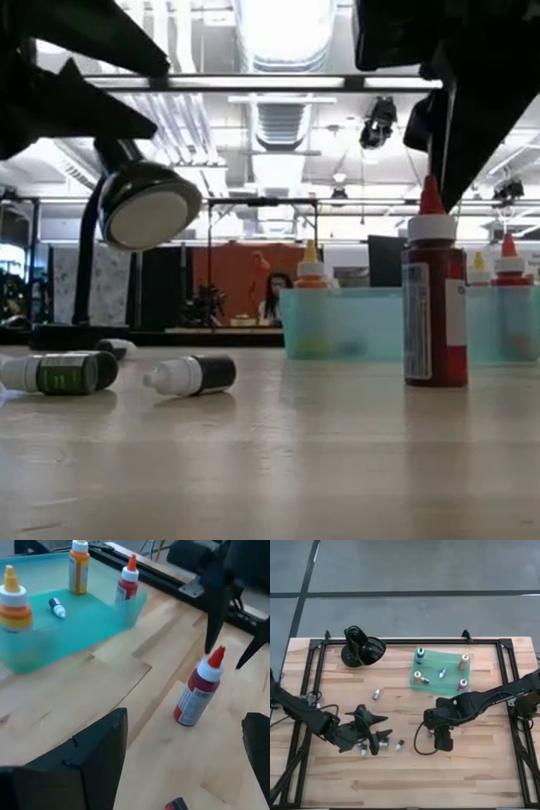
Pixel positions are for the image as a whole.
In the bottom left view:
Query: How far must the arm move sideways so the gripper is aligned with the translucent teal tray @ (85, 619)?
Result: Left 12.2 centimetres.
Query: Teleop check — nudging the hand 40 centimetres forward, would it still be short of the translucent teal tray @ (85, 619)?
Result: No.
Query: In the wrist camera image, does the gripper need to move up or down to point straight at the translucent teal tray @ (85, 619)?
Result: Up.
